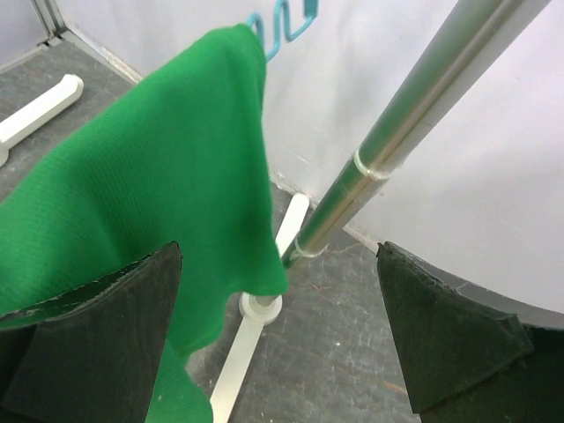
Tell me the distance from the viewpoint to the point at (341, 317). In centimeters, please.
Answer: Around 50.2 centimeters.
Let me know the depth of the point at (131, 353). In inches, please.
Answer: Around 3.9 inches.
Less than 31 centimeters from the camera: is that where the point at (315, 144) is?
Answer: No.
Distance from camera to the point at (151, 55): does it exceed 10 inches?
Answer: Yes.
